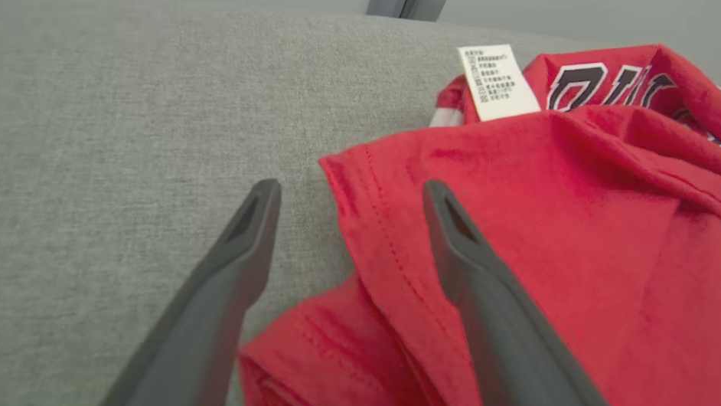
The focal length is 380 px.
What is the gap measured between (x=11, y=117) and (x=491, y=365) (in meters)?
0.188

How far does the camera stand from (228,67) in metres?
0.181

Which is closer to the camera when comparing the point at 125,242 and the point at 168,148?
the point at 125,242

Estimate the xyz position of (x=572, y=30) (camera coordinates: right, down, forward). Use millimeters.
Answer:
(357, -290, 597)

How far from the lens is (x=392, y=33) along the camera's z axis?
0.760ft

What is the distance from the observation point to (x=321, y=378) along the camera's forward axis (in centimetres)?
10.9

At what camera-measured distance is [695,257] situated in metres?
0.149

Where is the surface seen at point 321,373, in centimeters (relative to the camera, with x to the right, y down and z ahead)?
(-1.1, 4.7, 11.0)

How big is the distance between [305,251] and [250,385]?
0.045 metres

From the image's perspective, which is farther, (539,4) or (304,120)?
(539,4)

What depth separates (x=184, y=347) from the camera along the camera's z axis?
6.4 centimetres

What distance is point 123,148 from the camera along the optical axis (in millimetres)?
145

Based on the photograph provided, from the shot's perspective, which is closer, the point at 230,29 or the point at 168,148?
the point at 168,148

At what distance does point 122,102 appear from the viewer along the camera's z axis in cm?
15.6

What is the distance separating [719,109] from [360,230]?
0.197 meters

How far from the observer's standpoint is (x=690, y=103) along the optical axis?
181mm

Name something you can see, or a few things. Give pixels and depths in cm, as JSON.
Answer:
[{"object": "garment", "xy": [562, 222], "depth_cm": 13.9}]
